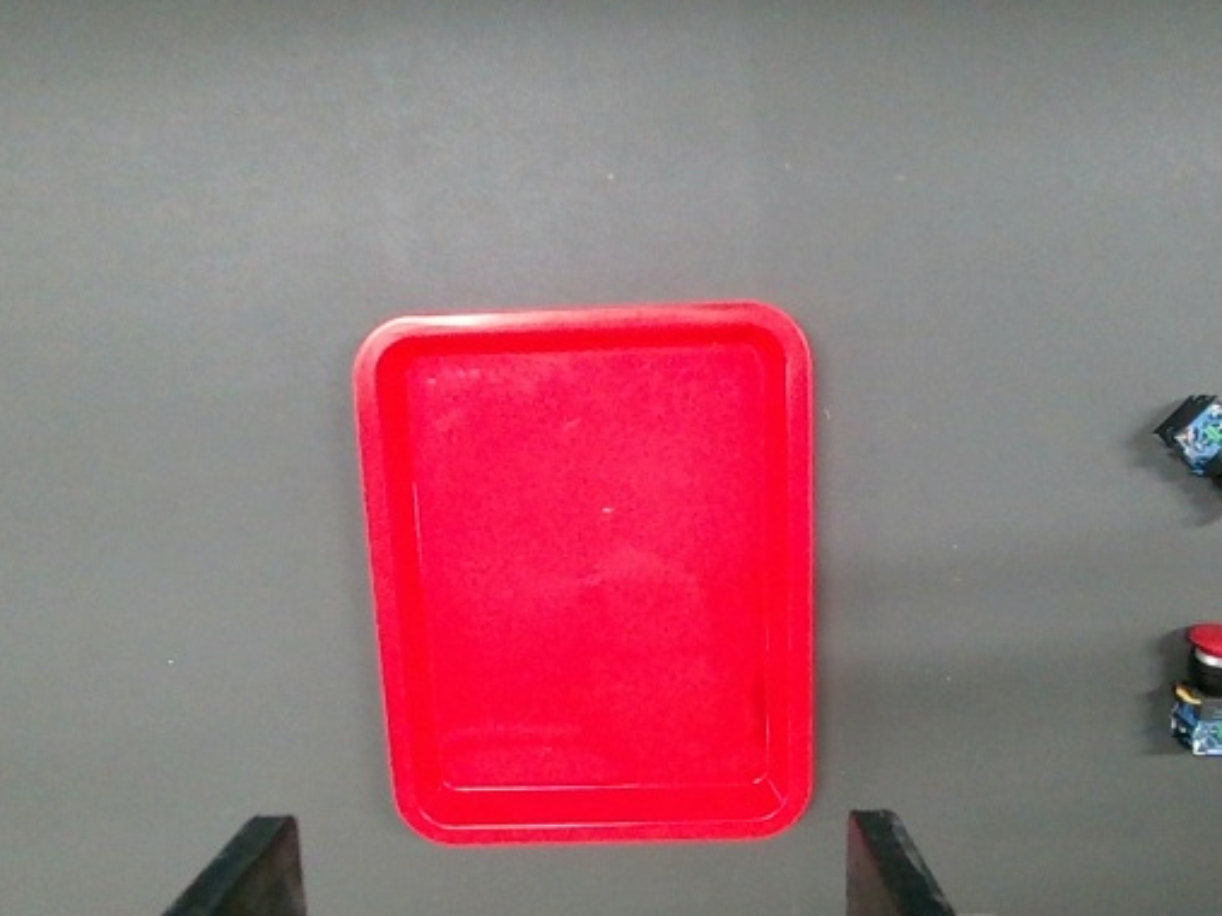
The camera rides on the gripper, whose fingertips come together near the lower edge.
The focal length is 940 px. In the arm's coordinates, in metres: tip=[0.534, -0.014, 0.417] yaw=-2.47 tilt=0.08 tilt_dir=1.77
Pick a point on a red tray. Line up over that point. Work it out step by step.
Red tray: at (589, 476)
Where the gripper would land: (645, 511)
Error right in the image ≈ -0.035 m
Error up in the image ≈ 0.024 m
Image right, in the arm's axes = (cos(yaw), sin(yaw)) = (cos(-2.47), sin(-2.47)) = (-0.783, -0.622)
Image up, in the arm's axes = (-sin(yaw), cos(yaw)) = (0.622, -0.783)
Move = error right × image right + error up × image up = -0.035 × (-0.783, -0.622) + 0.024 × (0.622, -0.783) = (0.042, 0.003) m
Target = tip + move = (0.534, -0.014) + (0.042, 0.003) = (0.576, -0.011) m
Distance to move = √(0.042² + 0.003²) = 0.042 m
Already lined up (within 0.02 m)? 0.042 ≥ 0.02, so no
